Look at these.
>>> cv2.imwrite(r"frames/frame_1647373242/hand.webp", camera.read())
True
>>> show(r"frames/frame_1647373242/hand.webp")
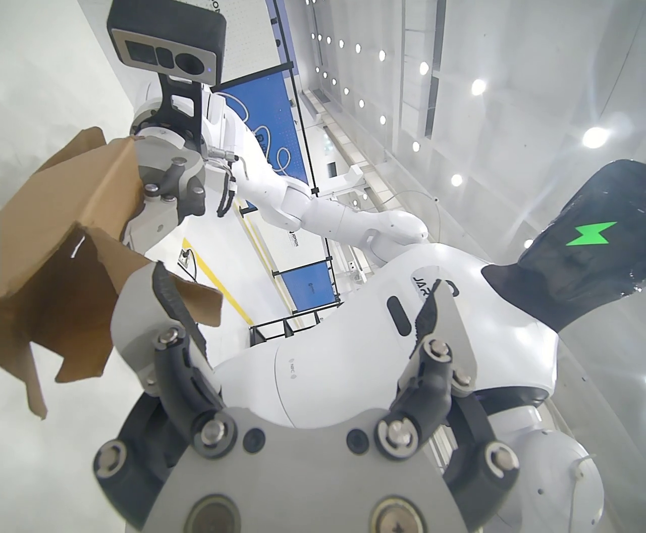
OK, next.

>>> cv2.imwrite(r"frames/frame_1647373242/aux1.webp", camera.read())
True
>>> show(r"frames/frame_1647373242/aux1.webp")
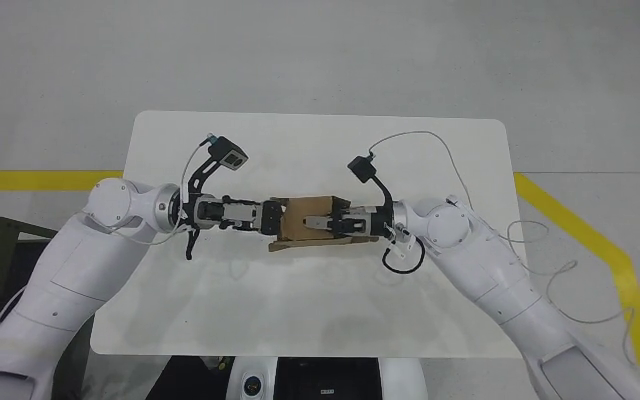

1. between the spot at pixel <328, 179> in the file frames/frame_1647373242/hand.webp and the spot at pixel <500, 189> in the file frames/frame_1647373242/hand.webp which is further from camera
spot at pixel <328, 179> in the file frames/frame_1647373242/hand.webp
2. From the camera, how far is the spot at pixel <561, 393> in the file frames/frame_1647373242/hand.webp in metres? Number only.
3.1
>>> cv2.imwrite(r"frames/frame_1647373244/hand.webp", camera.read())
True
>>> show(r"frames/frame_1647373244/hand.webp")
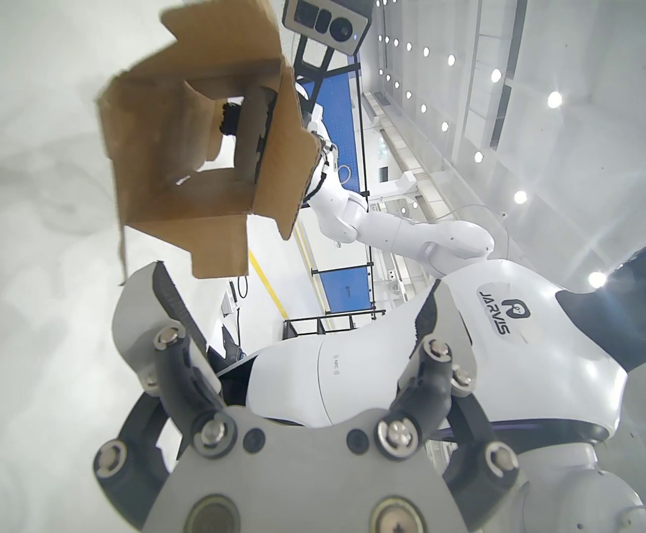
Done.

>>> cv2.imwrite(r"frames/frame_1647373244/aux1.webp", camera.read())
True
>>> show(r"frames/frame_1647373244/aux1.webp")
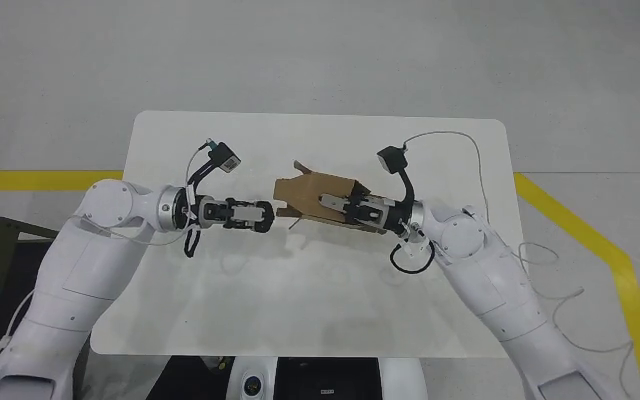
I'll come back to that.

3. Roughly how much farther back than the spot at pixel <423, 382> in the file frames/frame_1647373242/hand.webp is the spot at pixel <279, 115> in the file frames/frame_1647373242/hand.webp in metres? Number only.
2.5
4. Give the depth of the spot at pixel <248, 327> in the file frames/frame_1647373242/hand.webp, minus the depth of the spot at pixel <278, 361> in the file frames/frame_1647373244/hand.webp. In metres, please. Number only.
2.0
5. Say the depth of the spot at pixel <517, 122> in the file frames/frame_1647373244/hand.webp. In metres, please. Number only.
3.4
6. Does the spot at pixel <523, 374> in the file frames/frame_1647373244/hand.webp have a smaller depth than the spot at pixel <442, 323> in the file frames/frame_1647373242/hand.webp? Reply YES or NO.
NO
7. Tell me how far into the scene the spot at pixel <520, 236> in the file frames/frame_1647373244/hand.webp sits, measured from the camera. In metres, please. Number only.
3.9
